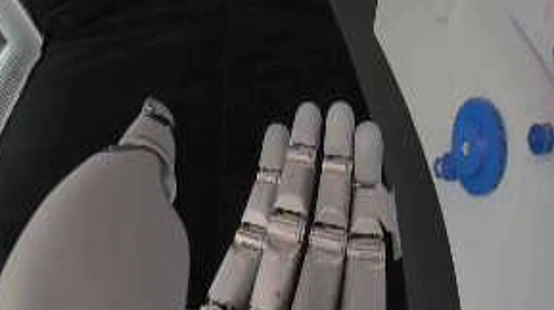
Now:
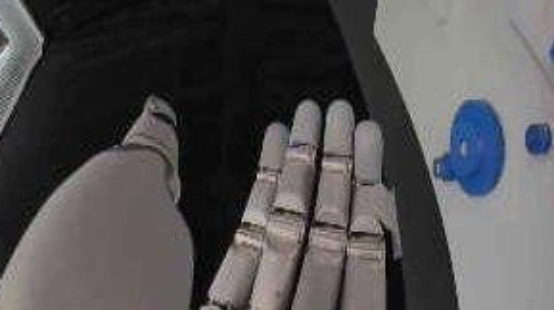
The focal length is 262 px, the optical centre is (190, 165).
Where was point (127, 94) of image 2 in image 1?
[126, 94]
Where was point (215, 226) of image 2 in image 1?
[215, 227]
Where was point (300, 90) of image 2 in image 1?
[300, 91]
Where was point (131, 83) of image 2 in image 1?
[130, 83]
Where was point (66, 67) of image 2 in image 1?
[65, 68]
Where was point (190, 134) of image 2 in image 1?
[189, 135]
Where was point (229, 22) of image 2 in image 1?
[228, 21]
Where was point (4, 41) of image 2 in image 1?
[3, 41]
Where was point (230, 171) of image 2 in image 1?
[230, 171]
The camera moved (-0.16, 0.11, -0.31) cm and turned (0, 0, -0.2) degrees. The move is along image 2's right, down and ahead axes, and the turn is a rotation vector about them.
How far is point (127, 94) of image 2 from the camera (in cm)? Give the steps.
In image 1: (126, 94)
Lens distortion: too large to triangulate
Depth by eye ≈ 110.2 cm
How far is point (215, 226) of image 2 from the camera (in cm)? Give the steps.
In image 1: (215, 227)
Lens distortion: too large to triangulate
Depth by eye ≈ 73.8 cm
